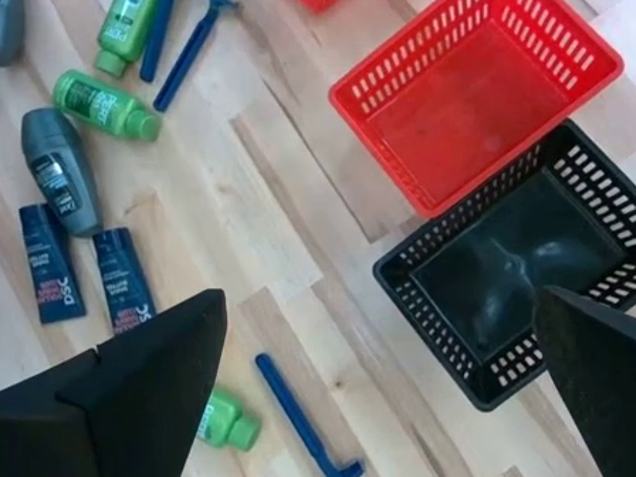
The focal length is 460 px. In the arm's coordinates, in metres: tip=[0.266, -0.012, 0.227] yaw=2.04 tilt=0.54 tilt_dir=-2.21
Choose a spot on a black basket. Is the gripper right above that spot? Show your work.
Black basket: at (558, 225)
Where the gripper would land: (445, 299)
Gap right in the picture ≈ 0.079 m
Gap up in the picture ≈ 0.052 m
Picture right, in the arm's axes = (cos(yaw), sin(yaw)) = (cos(2.04), sin(2.04)) = (-0.452, 0.892)
Picture up, in the arm's axes = (-sin(yaw), cos(yaw)) = (-0.892, -0.452)
Move = gap right × picture right + gap up × picture up = 0.079 × (-0.452, 0.892) + 0.052 × (-0.892, -0.452) = (-0.082, 0.047) m
Target = tip + move = (0.266, -0.012) + (-0.082, 0.047) = (0.184, 0.035) m
Length of the move = √((-0.082)² + 0.047²) = 0.095 m
Lined up (within 0.02 m)? 0.095 ≥ 0.02, so no
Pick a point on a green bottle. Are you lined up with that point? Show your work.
Green bottle: at (88, 100)
Where the gripper would land: (445, 299)
Gap right in the picture ≈ -0.290 m
Gap up in the picture ≈ 0.164 m
Picture right, in the arm's axes = (cos(yaw), sin(yaw)) = (cos(2.04), sin(2.04)) = (-0.452, 0.892)
Picture up, in the arm's axes = (-sin(yaw), cos(yaw)) = (-0.892, -0.452)
Move = gap right × picture right + gap up × picture up = -0.290 × (-0.452, 0.892) + 0.164 × (-0.892, -0.452) = (-0.015, -0.333) m
Target = tip + move = (0.266, -0.012) + (-0.015, -0.333) = (0.251, -0.345) m
Length of the move = √((-0.015)² + (-0.333)²) = 0.333 m
Lined up (within 0.02 m)? 0.333 ≥ 0.02, so no
